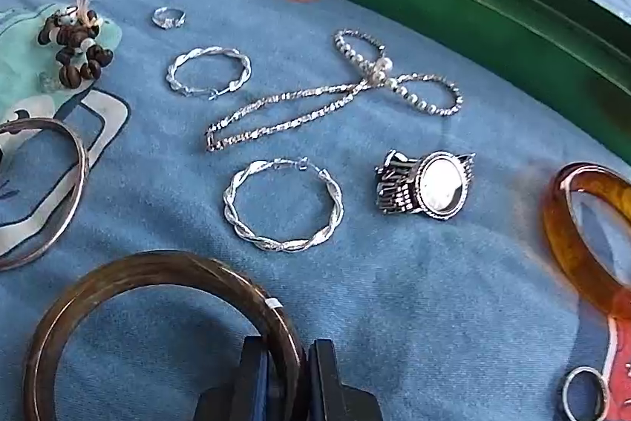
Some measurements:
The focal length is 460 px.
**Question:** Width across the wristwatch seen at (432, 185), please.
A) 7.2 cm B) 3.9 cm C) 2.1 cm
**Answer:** C

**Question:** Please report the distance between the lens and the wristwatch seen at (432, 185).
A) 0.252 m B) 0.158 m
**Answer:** B

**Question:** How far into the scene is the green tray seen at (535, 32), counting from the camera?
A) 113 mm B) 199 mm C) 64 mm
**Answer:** B

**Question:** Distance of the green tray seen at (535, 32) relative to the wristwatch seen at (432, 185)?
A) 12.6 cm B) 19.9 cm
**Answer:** A

